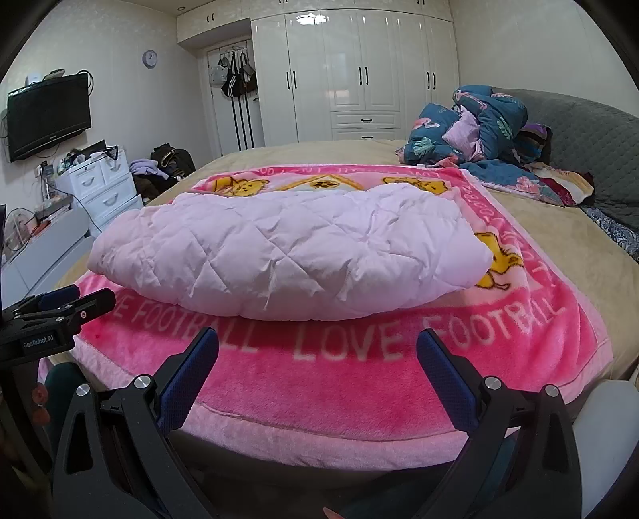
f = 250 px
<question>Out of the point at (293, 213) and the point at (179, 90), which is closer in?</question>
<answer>Comparing how far the point at (293, 213) and the point at (179, 90) are from the camera, the nearer is the point at (293, 213).</answer>
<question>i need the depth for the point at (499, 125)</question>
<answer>The z-distance from the camera to the point at (499, 125) is 2.4 feet.</answer>
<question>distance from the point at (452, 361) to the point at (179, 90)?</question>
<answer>distance from the point at (452, 361) to the point at (179, 90) is roughly 11.3 feet</answer>
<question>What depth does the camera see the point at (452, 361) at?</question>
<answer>The point at (452, 361) is at a depth of 0.3 feet.</answer>
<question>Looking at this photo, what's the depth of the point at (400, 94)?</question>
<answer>The image puts the point at (400, 94) at a depth of 7.0 feet.</answer>
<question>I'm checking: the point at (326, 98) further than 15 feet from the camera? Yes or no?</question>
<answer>No</answer>
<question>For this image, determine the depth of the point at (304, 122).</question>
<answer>From the viewpoint of this photo, the point at (304, 122) is 7.9 feet away.</answer>
